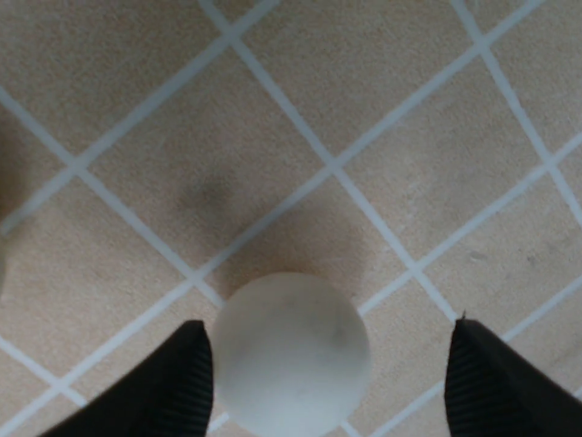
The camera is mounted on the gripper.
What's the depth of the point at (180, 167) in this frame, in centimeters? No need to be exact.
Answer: ~14 cm
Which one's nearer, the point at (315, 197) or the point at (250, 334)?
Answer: the point at (250, 334)
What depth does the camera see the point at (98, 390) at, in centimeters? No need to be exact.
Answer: ~15 cm
